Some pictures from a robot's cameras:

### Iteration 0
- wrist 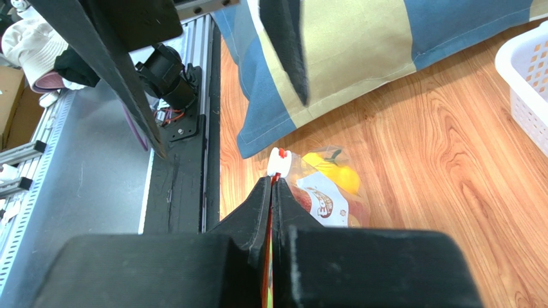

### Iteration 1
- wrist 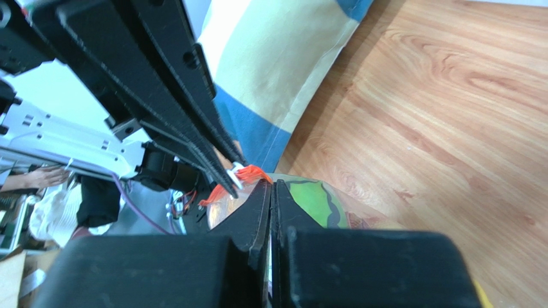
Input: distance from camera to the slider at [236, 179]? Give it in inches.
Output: 6.6
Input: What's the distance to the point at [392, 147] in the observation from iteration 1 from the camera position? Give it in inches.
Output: 14.3
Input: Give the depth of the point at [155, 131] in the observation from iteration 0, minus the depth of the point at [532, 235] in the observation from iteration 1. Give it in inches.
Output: -3.8
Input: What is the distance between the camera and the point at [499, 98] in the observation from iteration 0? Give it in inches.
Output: 15.2
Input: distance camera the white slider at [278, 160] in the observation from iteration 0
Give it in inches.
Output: 5.7
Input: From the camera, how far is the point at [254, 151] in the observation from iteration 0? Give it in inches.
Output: 17.6
